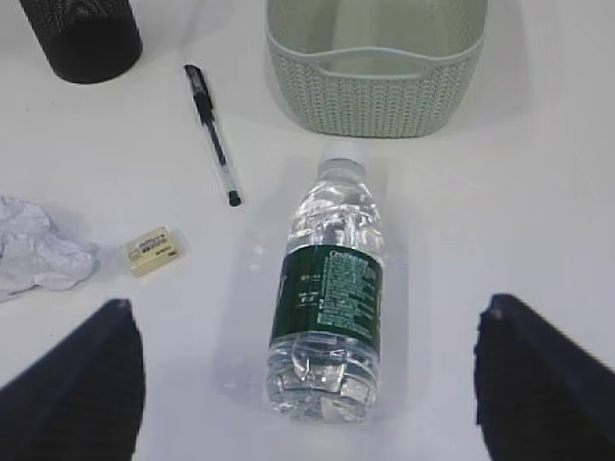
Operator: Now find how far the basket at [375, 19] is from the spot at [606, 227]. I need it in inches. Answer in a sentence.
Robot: A string stretched from the spot at [606, 227] to the basket at [375, 19] would measure 10 inches.
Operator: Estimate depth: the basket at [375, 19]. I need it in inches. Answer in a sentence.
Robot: The picture puts the basket at [375, 19] at a depth of 22 inches.
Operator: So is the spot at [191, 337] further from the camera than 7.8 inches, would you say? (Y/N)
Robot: Y
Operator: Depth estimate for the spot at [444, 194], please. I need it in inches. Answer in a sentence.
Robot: From where the picture was taken, the spot at [444, 194] is about 18 inches away.
